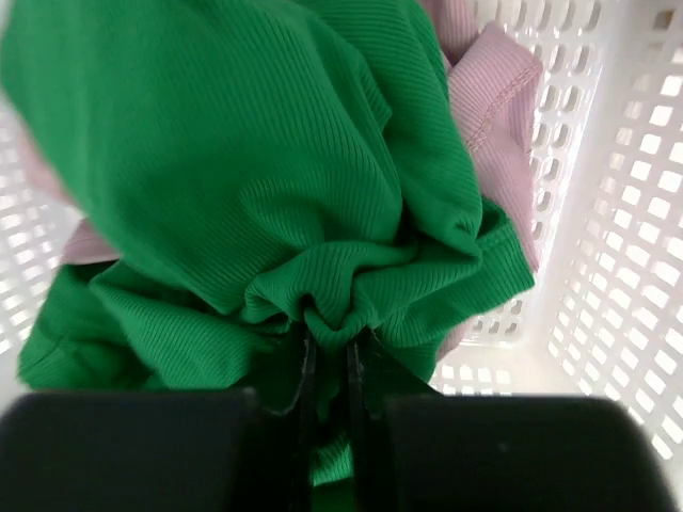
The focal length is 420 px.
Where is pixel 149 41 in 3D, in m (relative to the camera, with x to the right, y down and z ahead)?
(-0.044, -0.050, 0.093)

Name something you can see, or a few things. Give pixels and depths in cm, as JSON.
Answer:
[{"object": "green garment", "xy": [245, 160], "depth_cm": 10.3}, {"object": "pale pink garment", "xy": [501, 117], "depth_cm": 13.8}]

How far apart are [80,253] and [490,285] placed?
186 millimetres

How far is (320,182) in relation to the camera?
0.106 m

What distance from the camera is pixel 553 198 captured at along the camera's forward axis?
7.91 inches

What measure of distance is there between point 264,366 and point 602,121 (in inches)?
6.99

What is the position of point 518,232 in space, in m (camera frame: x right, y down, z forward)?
(0.060, -0.010, 0.142)

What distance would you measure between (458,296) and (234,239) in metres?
0.075

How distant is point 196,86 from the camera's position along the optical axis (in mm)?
94

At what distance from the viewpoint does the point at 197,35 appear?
9.1 centimetres

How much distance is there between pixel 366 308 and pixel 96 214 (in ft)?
0.281

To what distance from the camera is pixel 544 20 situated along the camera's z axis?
167 mm

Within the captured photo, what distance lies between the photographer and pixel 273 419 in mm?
40

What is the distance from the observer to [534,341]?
23.7 cm

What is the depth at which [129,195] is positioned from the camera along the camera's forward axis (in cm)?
11.0

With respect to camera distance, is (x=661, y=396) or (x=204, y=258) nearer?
(x=204, y=258)

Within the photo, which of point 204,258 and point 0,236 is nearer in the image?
point 204,258

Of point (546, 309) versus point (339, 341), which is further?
point (546, 309)
